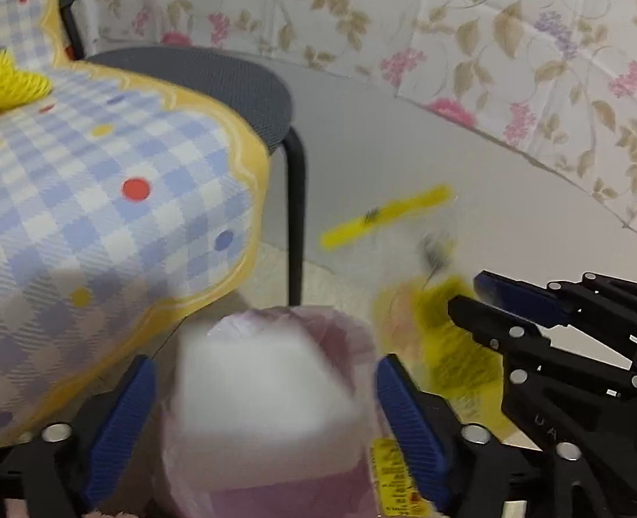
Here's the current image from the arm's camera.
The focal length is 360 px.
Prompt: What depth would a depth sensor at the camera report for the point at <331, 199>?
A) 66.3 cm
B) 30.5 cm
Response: A

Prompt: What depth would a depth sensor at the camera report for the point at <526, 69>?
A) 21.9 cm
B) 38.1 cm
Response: B

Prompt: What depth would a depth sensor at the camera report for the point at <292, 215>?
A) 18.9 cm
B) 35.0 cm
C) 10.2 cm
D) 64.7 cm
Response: B

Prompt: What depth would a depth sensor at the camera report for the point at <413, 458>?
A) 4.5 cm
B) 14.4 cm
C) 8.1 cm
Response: C

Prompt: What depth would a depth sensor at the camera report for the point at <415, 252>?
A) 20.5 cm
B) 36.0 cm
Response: A

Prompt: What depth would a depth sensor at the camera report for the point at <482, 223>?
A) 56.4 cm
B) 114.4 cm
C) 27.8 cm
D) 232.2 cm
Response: A

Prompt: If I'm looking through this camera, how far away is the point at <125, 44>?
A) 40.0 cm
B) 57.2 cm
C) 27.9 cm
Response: B

